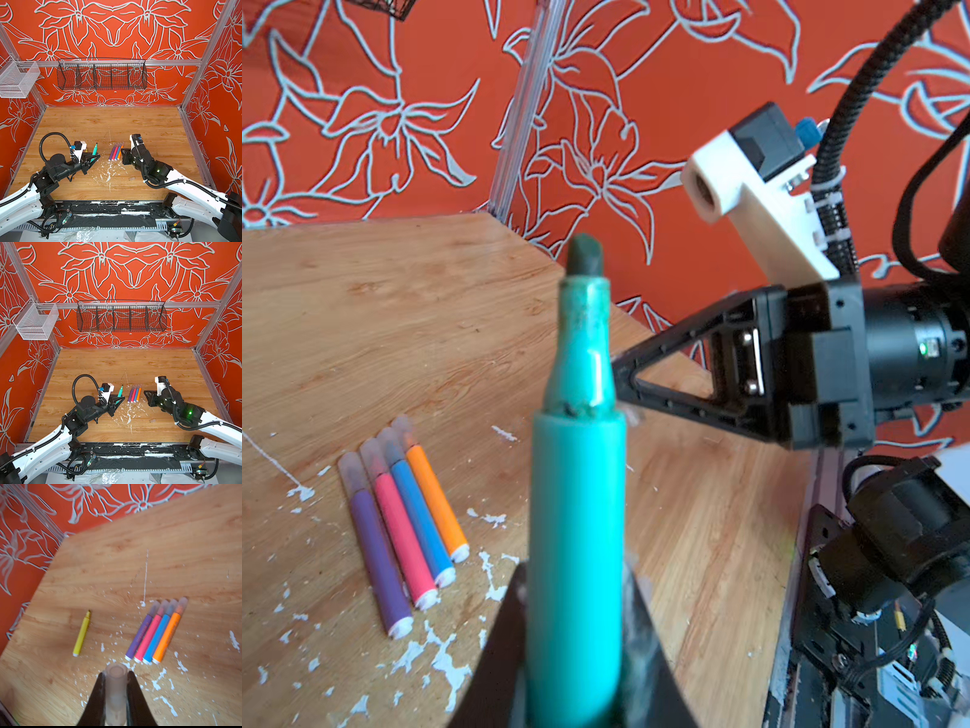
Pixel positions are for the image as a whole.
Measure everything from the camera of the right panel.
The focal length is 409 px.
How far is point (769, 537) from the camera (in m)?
0.434
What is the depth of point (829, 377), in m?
0.159
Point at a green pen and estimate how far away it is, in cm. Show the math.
Location: (576, 504)
Edge pixels: (531, 480), (624, 482)
Apparent size = √((624 − 531)² + (482 − 480)²) = 93 px
True size ≈ 1.4 cm
Depth = focal length × true size / apparent size = 409 × 1.4 / 93 = 6.2 cm
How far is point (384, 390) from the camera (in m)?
0.401
